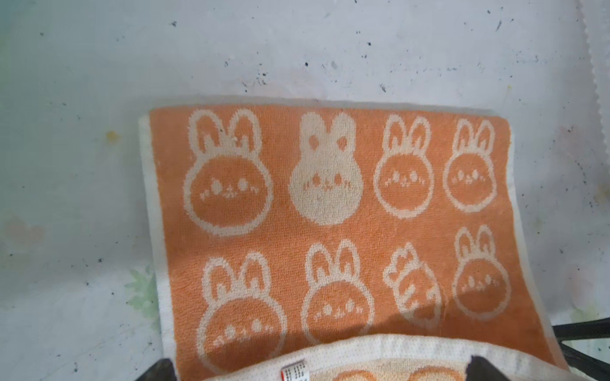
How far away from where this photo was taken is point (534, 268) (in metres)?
0.245

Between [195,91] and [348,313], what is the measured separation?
0.520 ft

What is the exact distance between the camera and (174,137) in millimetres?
162

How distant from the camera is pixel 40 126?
0.518ft

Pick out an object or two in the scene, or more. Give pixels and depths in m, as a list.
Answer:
- folded hem [367,351]: 0.179 m

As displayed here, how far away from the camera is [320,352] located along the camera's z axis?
17.3 centimetres

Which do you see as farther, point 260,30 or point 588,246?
point 588,246

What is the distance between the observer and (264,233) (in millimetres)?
180

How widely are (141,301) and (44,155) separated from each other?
84mm

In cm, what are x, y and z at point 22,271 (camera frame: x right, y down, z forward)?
(-13.6, 3.7, 15.0)

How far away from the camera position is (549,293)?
9.75 inches

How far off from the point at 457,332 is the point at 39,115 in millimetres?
284

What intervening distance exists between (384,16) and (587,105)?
0.761ft

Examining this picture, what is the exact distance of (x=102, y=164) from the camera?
16.4 cm

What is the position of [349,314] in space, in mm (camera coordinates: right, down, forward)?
(30, 76, 187)

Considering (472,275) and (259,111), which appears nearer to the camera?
(259,111)

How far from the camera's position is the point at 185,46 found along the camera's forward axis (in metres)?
0.182

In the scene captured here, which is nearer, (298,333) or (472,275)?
(298,333)
